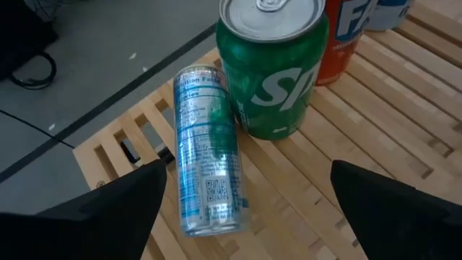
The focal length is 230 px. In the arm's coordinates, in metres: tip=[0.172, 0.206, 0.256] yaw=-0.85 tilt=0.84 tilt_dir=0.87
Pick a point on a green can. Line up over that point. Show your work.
Green can: pixel (278, 65)
Where the gripper would land: (263, 209)
Offset right in the image ≈ 0.016 m
Offset up in the image ≈ 0.051 m
Image right, in the arm's axes = (cos(yaw), sin(yaw)) = (cos(-0.85), sin(-0.85)) = (0.660, -0.751)
Image up, in the arm's axes = (-sin(yaw), cos(yaw)) = (0.751, 0.660)
Move = offset right × image right + offset up × image up = 0.016 × (0.660, -0.751) + 0.051 × (0.751, 0.660) = (0.049, 0.022) m
Goal = tip + move = (0.172, 0.206) + (0.049, 0.022) = (0.221, 0.228) m
Length of the move = √(0.049² + 0.022²) = 0.054 m
Lined up before the move (within 0.02 m)? 0.054 ≥ 0.02, so no
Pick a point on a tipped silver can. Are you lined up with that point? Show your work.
Tipped silver can: pixel (208, 173)
Where the gripper would land: (263, 209)
Offset right in the image ≈ -0.036 m
Offset up in the image ≈ 0.017 m
Image right, in the arm's axes = (cos(yaw), sin(yaw)) = (cos(-0.85), sin(-0.85)) = (0.660, -0.751)
Image up, in the arm's axes = (-sin(yaw), cos(yaw)) = (0.751, 0.660)
Move = offset right × image right + offset up × image up = -0.036 × (0.660, -0.751) + 0.017 × (0.751, 0.660) = (-0.011, 0.038) m
Goal = tip + move = (0.172, 0.206) + (-0.011, 0.038) = (0.161, 0.244) m
Length of the move = √((-0.011)² + 0.038²) = 0.040 m
Lined up (within 0.02 m)? 0.040 ≥ 0.02, so no
